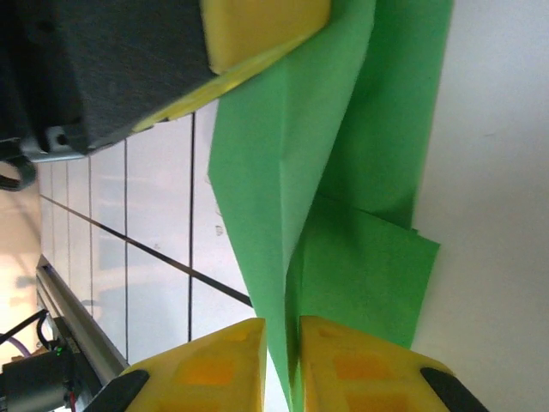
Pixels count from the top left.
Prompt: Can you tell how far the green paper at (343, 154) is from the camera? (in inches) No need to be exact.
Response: Approximately 4 inches.

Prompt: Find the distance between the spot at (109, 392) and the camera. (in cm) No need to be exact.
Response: Approximately 6 centimetres.

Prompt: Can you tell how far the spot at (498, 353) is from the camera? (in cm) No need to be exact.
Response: Approximately 8 centimetres.

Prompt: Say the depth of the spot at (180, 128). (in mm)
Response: Approximately 182 millimetres.

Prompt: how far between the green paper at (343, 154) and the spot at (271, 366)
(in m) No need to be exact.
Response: Approximately 0.09 metres.

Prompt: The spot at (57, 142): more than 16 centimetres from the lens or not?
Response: No.

